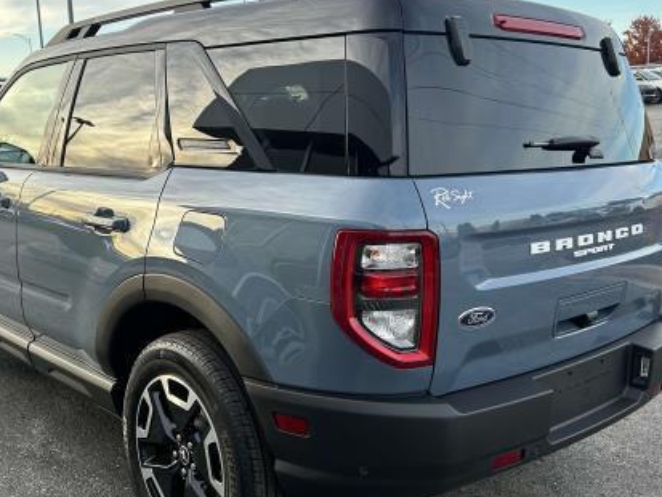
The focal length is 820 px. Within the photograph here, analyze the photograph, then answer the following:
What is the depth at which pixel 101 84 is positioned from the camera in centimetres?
334

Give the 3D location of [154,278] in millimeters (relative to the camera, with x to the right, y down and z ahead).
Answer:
(-599, 101, 2748)

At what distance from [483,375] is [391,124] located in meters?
0.78

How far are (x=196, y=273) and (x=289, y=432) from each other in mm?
597

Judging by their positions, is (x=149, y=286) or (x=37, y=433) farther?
(x=37, y=433)

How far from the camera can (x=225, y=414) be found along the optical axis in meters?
2.51

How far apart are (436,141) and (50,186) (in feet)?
6.00

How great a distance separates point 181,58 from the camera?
9.62 ft

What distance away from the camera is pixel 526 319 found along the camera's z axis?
8.19ft

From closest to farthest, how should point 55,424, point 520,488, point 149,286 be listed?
1. point 149,286
2. point 520,488
3. point 55,424

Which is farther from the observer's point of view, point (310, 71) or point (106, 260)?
point (106, 260)

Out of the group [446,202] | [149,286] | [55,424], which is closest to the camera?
[446,202]

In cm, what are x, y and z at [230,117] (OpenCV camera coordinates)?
(-33, -43, 268)

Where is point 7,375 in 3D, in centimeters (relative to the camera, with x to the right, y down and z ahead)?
(-191, 75, 474)

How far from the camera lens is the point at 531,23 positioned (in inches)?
109

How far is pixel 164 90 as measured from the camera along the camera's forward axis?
9.80ft

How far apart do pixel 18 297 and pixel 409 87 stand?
2.24 m

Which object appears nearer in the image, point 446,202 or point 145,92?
point 446,202

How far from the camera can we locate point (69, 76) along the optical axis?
3570 mm

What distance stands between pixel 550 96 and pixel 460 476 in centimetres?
129

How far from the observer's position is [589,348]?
9.08 feet

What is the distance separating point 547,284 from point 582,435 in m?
0.54

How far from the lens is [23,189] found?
361 centimetres
